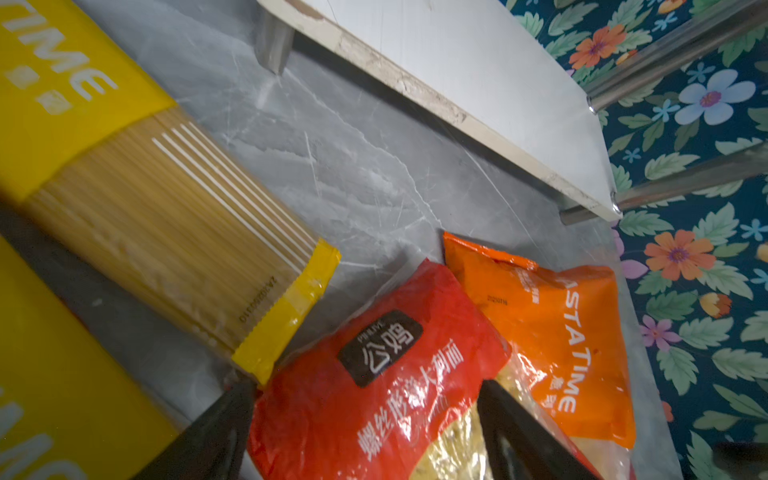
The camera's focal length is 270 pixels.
Along the camera's axes (x right, y down, z forward), how many millimetres is the yellow spaghetti pack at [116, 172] from the gripper's fingertips in x, in y, and in z? Make each value positive if it lies on that axis's positive side of the fingertips. -121, -81, 32
